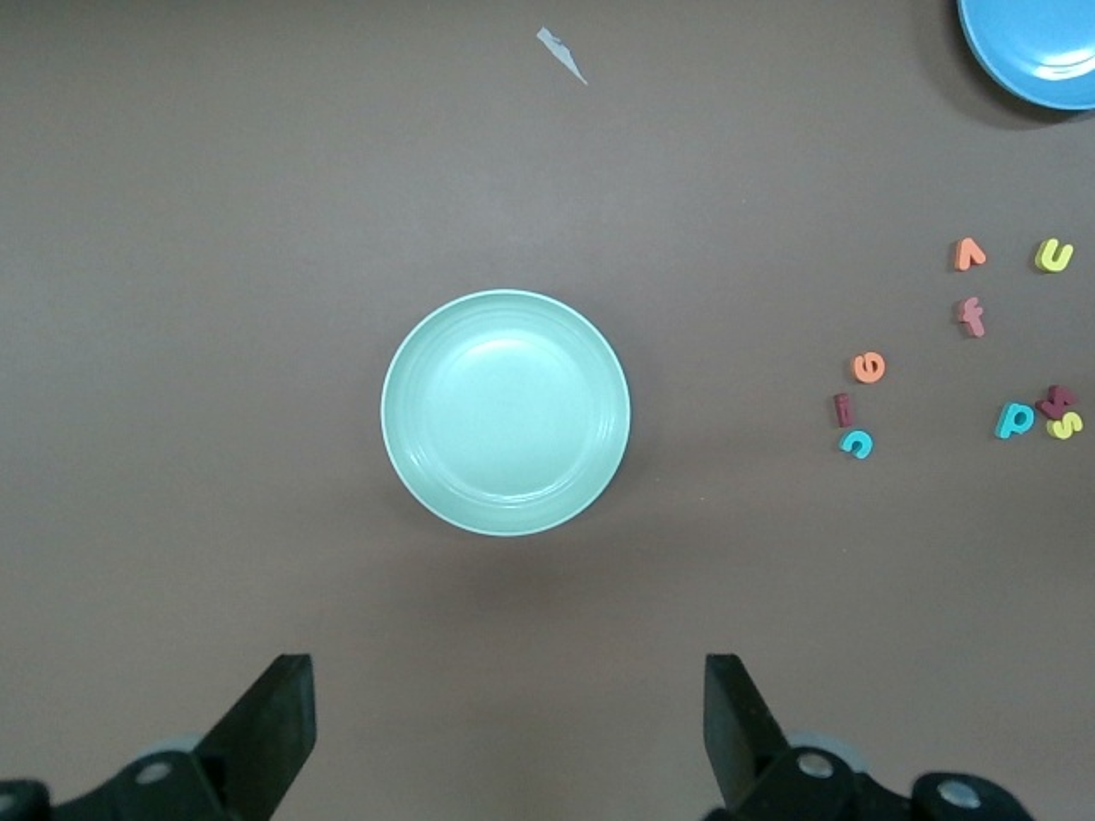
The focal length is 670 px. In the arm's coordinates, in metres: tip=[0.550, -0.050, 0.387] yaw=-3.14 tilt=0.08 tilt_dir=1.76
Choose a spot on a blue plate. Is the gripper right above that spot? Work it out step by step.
Blue plate: pixel (503, 402)
Where the gripper would land: (533, 416)
Gap right in the picture ~ -0.024 m
Gap up in the picture ~ 0.012 m
Picture right, in the arm's axes = (cos(yaw), sin(yaw)) = (cos(-3.14), sin(-3.14)) = (-1.000, -0.002)
Picture up, in the arm's axes = (-sin(yaw), cos(yaw)) = (0.002, -1.000)
Move = gap right * picture right + gap up * picture up = -0.024 * (-1.000, -0.002) + 0.012 * (0.002, -1.000) = (0.024, -0.012) m
Target = tip + move = (0.550, -0.050) + (0.024, -0.012) = (0.574, -0.062) m
Length of the move = sqrt(0.024**2 + (-0.012)**2) = 0.027 m
Lined up (within 0.02 m)? 0.027 >= 0.02, so no
